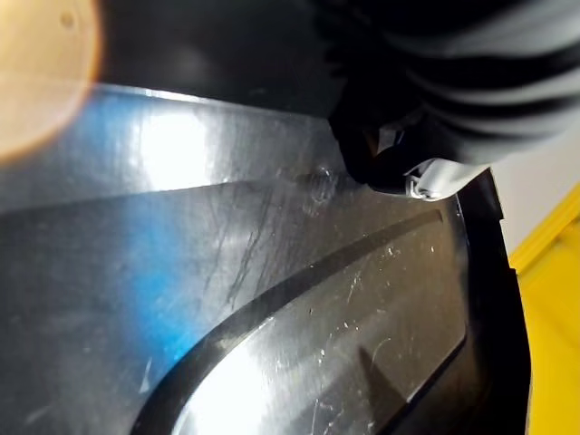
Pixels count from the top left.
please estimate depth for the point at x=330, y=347 11.7 centimetres
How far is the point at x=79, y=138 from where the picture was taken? 6.6 centimetres
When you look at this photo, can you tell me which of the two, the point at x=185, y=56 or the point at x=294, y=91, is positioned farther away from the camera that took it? the point at x=294, y=91
